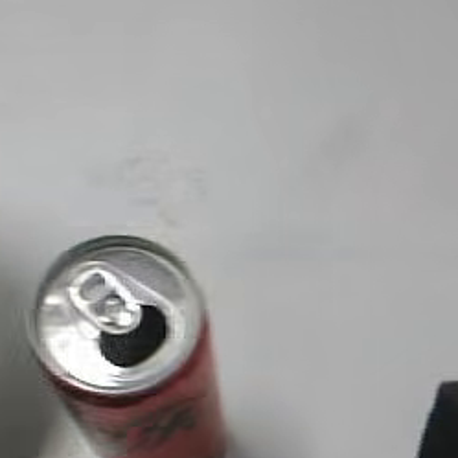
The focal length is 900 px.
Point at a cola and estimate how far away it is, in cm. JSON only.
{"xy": [135, 368], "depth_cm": 26.4}
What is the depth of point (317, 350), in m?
0.410
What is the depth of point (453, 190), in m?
0.445
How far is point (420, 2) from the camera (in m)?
0.505
